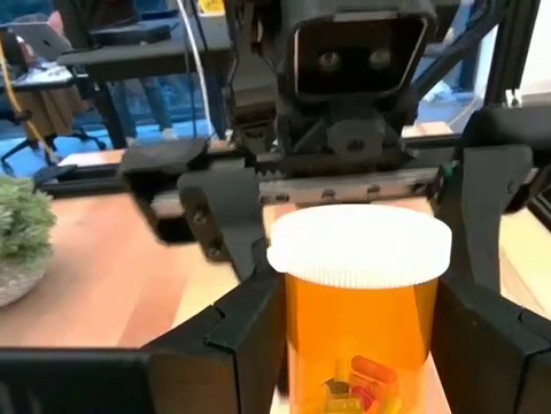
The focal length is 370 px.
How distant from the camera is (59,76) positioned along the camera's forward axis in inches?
66.08

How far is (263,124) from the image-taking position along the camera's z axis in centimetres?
55.5

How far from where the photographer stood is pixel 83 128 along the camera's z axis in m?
2.885

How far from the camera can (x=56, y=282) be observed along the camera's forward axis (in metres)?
0.445

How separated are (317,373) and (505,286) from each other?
1.131 ft

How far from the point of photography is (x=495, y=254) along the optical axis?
0.415ft

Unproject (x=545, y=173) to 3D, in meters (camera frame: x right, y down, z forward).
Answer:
(0.109, -0.014, 0.140)

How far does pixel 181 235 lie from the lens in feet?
0.579

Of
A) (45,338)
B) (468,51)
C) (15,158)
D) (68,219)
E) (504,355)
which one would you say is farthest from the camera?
(15,158)

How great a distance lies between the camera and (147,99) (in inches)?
116.65

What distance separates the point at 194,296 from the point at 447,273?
343 millimetres

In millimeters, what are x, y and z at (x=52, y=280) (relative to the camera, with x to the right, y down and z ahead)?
(-255, 84, 448)

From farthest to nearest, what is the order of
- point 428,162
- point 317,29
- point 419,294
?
point 428,162
point 317,29
point 419,294

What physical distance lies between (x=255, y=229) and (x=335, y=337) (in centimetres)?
5.8

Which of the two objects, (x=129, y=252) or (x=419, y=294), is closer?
(x=419, y=294)

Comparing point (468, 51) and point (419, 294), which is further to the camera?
point (468, 51)

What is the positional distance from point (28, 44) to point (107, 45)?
4.569 feet

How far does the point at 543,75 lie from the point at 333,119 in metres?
3.714

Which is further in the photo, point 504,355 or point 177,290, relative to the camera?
point 177,290

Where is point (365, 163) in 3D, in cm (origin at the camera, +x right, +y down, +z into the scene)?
(3.8, -1.8, 15.4)

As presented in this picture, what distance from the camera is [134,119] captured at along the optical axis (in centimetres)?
301.3

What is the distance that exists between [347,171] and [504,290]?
290 millimetres

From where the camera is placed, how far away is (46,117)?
2486 millimetres
